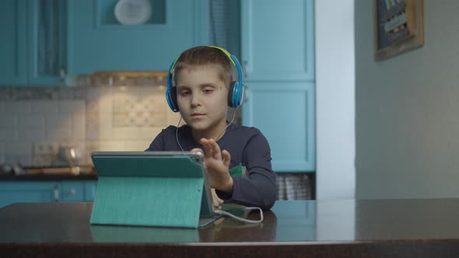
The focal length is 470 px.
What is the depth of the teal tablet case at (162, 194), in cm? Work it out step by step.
Edge pixels: (90, 213), (218, 216)
Actual size ≈ 22.0 cm
Size in the image = √((218 - 90)² + (216 - 213)²) = 128 px
Depth = focal length · actual size / size in the image = 470 · 22.0 / 128 = 80.8 cm
